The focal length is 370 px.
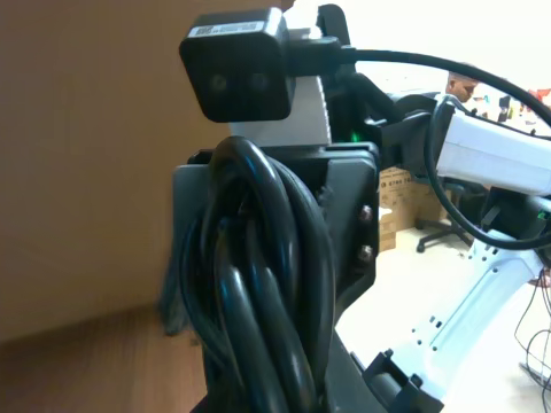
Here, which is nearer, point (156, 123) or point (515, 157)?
point (515, 157)

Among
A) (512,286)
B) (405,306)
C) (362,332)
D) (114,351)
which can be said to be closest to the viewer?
(512,286)

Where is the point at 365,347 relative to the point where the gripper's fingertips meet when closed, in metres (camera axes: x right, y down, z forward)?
(0.430, 0.643, 1.670)

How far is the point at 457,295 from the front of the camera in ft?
1.338

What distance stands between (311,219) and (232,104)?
4.36 inches

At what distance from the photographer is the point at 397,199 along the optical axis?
2.647 m

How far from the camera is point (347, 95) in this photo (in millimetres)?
260

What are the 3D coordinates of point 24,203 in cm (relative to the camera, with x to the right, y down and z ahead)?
(-49.7, -0.6, 77.0)

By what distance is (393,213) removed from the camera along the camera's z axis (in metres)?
2.672

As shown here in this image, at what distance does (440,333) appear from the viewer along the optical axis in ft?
1.308

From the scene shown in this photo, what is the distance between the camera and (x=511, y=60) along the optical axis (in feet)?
7.740

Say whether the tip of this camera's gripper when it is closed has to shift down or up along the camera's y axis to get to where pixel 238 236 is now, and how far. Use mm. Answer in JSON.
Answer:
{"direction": "up", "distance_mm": 28}

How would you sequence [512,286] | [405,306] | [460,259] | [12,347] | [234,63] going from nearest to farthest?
1. [234,63]
2. [512,286]
3. [12,347]
4. [405,306]
5. [460,259]

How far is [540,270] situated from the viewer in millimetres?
390

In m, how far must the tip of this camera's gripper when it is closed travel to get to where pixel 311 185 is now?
0.090

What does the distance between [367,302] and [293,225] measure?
2.148 meters

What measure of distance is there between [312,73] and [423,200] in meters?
2.775

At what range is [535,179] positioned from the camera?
0.351m

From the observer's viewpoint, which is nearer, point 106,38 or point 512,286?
point 512,286

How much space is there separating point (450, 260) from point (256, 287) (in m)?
2.602

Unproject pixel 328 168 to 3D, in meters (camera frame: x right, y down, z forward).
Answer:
(0.024, -0.017, 0.165)

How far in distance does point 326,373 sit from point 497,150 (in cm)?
33.1

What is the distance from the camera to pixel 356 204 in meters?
0.159

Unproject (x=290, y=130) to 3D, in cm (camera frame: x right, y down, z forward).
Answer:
(0.8, -3.9, 19.1)

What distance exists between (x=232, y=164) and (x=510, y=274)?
41.3 centimetres

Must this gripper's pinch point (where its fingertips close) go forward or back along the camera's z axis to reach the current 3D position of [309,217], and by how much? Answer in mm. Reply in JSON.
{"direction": "back", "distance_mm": 18}
